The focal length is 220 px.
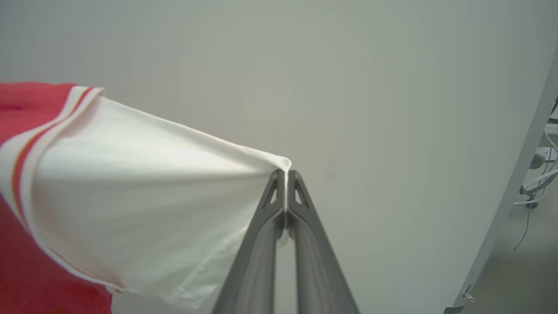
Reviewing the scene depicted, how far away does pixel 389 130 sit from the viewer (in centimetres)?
34.1

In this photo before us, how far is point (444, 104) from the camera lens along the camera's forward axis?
327 mm

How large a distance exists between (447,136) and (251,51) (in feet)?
1.10

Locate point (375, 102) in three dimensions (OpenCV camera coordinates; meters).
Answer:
(0.150, -0.084, 0.329)

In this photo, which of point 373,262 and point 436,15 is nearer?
point 436,15

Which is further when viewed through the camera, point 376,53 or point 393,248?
point 393,248

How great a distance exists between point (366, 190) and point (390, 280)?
21.0cm

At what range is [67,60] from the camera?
314 mm

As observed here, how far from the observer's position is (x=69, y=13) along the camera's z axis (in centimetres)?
29.7

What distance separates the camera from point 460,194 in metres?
0.37

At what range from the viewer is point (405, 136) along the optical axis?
342 millimetres

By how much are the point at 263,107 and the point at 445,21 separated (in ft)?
0.97

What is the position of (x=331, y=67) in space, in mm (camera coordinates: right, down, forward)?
(78, -132, 316)

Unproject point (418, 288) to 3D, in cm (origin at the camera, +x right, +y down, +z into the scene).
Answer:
(29.1, 27.3, 43.2)

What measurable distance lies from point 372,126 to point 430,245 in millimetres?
264

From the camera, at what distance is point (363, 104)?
1.085 ft

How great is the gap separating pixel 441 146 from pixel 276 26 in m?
0.32

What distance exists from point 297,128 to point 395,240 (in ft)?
0.92

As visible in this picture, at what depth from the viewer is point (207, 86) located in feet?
1.06

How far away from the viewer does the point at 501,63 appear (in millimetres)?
314

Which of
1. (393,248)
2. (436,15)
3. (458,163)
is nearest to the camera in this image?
(436,15)

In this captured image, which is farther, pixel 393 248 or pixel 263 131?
pixel 393 248

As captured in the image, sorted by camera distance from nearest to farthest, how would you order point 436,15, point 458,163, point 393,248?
1. point 436,15
2. point 458,163
3. point 393,248
